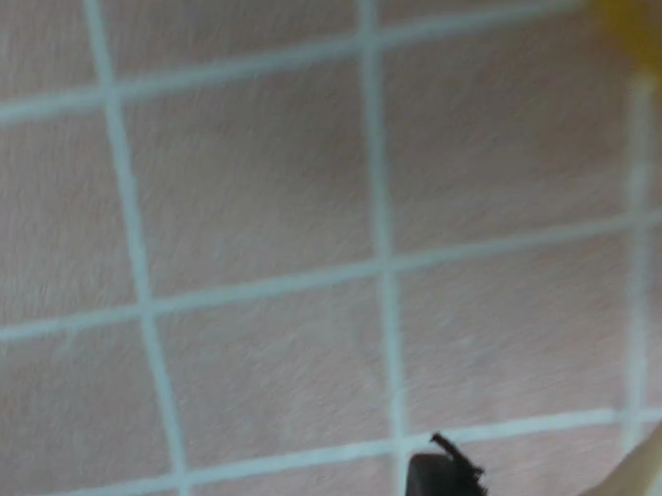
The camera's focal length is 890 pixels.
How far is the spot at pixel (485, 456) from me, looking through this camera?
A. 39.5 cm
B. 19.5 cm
B.
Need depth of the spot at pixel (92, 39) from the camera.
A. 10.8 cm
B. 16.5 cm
B.
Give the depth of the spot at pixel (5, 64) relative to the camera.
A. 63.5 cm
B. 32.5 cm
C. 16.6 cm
C.
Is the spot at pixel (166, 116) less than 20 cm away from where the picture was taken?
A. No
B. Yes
B.
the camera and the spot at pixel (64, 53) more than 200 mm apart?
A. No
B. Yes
A.
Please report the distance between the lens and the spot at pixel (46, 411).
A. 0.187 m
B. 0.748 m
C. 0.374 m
A.
